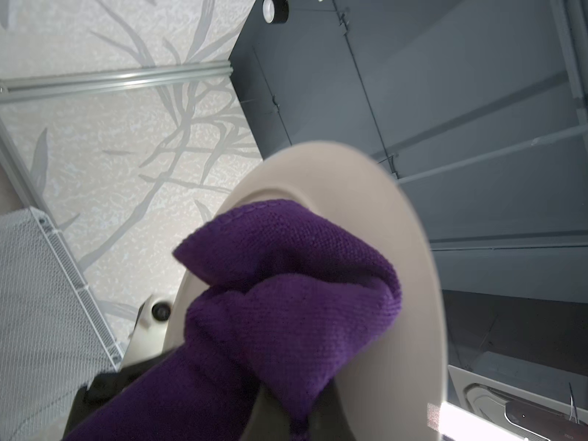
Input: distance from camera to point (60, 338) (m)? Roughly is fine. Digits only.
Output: 0.53
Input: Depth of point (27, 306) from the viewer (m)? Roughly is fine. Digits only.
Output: 0.52
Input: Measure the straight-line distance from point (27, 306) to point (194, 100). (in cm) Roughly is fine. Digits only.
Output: 60
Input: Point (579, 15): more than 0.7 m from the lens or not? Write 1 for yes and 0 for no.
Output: 1
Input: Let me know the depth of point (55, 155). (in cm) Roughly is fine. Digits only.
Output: 57
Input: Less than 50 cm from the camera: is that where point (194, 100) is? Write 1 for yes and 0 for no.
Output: 0
